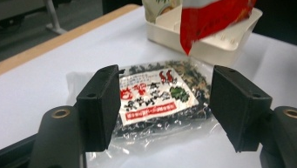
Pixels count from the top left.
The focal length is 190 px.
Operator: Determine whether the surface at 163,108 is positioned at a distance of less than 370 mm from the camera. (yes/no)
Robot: yes
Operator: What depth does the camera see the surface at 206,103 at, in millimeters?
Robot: about 292 mm
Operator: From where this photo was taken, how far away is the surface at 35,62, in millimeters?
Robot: about 394 mm
